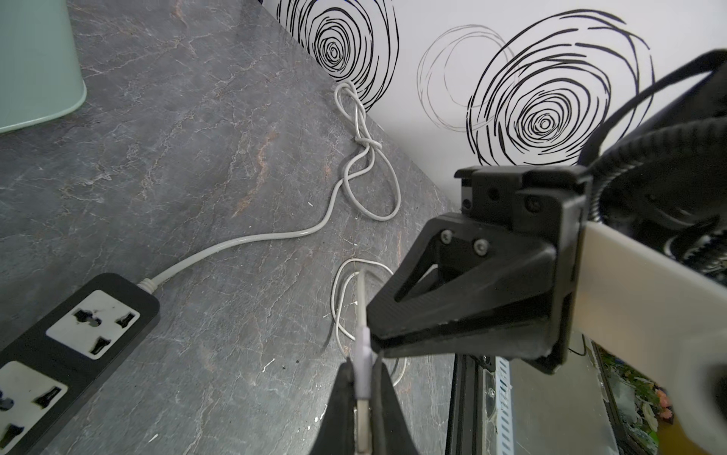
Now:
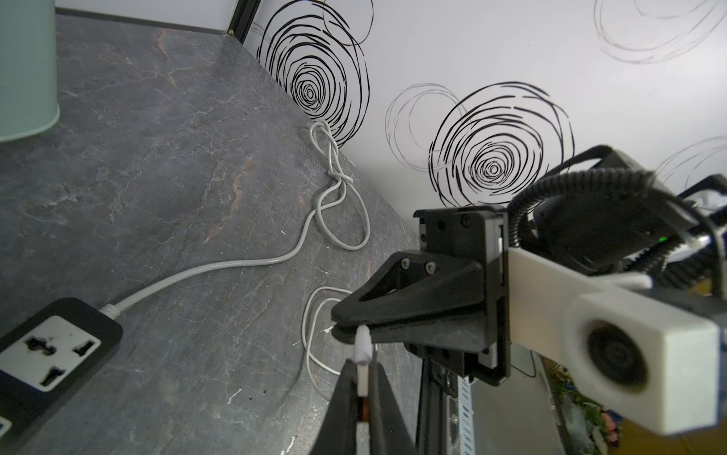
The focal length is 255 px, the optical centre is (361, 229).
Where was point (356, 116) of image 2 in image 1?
[384, 74]
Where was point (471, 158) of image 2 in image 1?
[518, 112]
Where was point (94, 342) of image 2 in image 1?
[134, 315]
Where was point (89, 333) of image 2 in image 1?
[129, 306]
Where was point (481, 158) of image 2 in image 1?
[530, 111]
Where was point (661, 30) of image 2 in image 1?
out of view
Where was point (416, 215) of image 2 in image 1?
[457, 176]
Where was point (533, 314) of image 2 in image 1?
[608, 300]
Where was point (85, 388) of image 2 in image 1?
[132, 355]
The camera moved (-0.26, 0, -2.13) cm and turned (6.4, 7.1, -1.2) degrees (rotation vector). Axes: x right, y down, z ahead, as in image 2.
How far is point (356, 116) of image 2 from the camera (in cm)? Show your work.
Match in image 1: (384, 74)
Lens distortion: small, but non-square pixels can throw off triangulation
Estimated depth ≈ 66.7 cm
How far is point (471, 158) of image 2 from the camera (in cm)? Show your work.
Match in image 1: (518, 112)
Lens distortion: small
Without the rotation = (518, 112) rotated by (-6.4, -7.1, 1.2) degrees = (474, 154)
Disparity in y = 154 - 158 = -4 px, too small to triangulate
Estimated depth ≈ 63.4 cm
